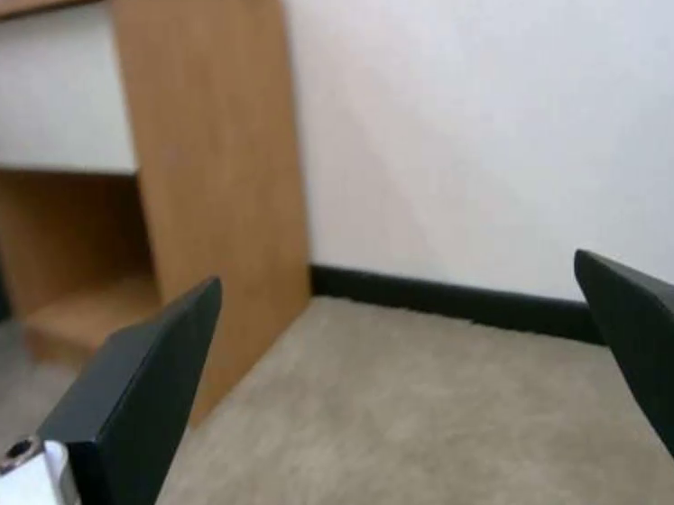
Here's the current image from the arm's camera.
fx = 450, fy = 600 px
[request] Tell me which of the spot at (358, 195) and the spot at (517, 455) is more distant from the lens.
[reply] My answer is the spot at (358, 195).
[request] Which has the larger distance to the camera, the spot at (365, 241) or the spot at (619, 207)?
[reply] The spot at (365, 241) sits farther back.
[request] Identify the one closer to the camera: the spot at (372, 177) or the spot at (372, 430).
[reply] Pretty sure it's the spot at (372, 430).
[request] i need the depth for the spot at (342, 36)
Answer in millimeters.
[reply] Roughly 708 millimetres.
